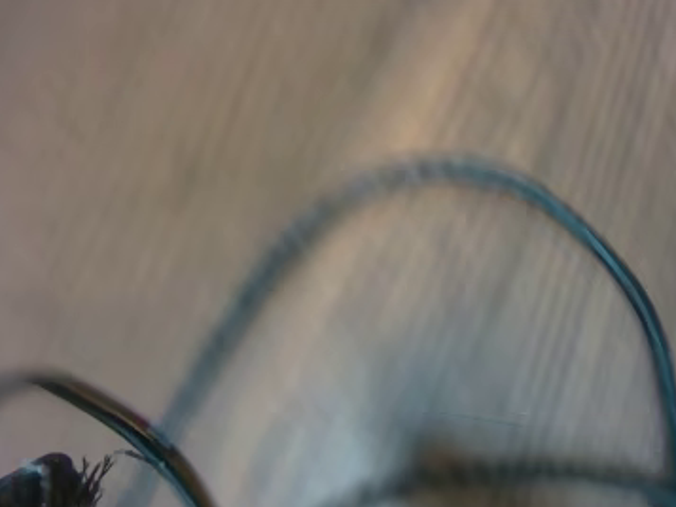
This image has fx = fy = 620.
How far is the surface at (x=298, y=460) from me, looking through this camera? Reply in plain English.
Roughly 19.6 centimetres from the viewpoint.
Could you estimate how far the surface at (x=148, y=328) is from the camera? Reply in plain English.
Somewhere near 23.2 centimetres.
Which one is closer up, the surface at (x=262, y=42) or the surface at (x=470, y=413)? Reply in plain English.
Going with the surface at (x=470, y=413).
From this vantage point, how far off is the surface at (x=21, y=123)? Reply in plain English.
28.8 centimetres.
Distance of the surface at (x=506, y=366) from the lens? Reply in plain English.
Estimated at 17.9 centimetres.
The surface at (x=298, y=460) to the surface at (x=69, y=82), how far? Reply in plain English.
~19.7 centimetres
